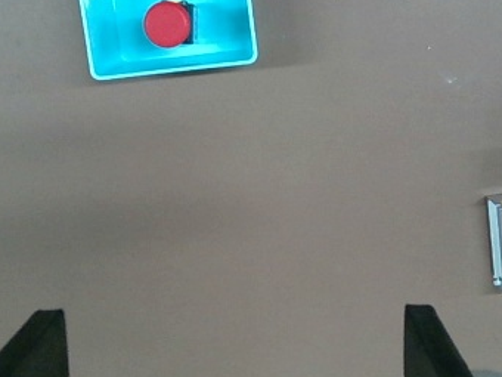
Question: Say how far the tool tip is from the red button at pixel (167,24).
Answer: About 34.3 cm.

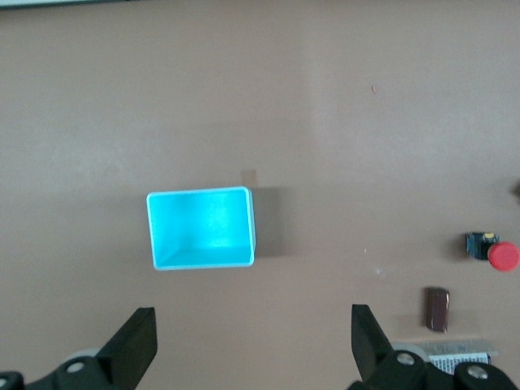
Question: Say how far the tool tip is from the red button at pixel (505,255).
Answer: About 40.4 cm.

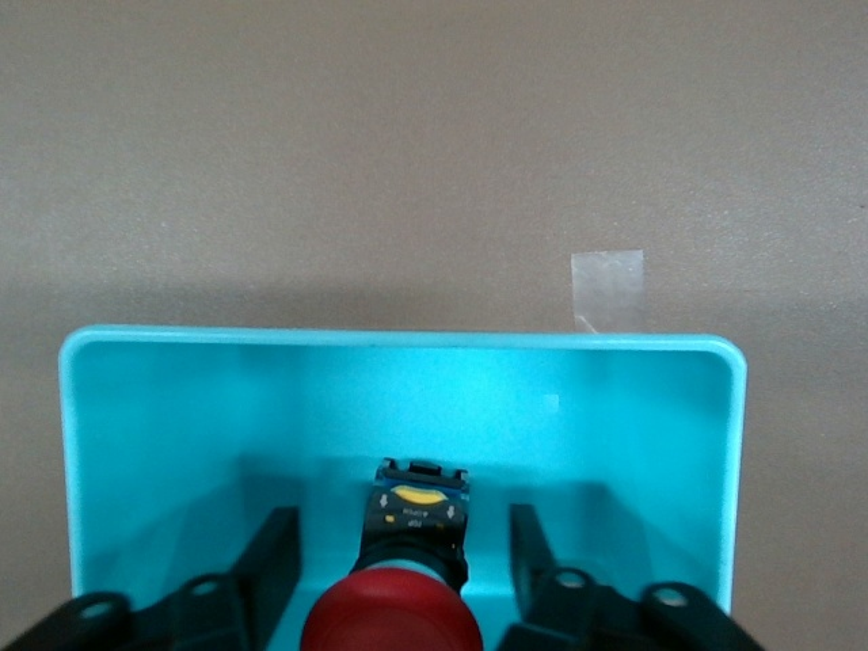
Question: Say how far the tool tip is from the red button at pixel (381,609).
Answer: About 6.4 cm.

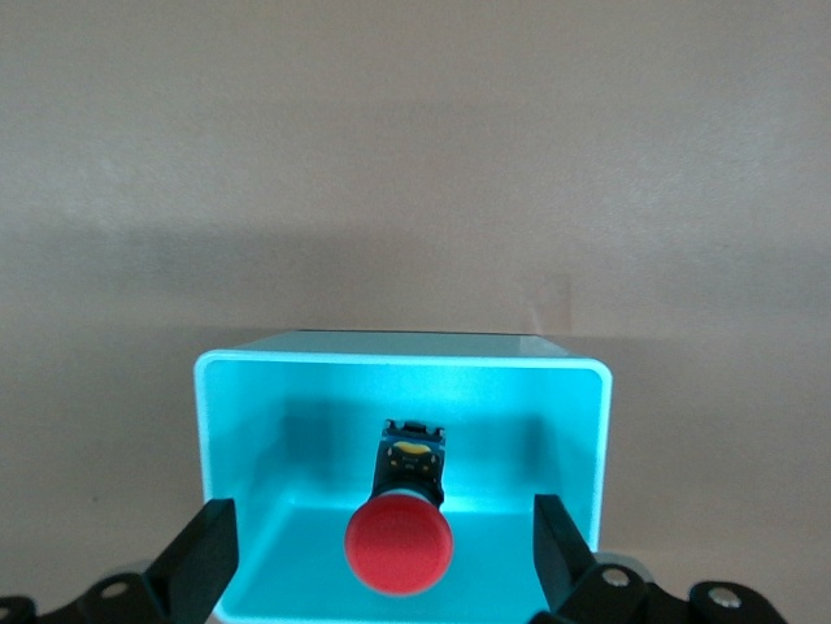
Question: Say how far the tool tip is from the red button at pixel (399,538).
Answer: About 1.7 cm.

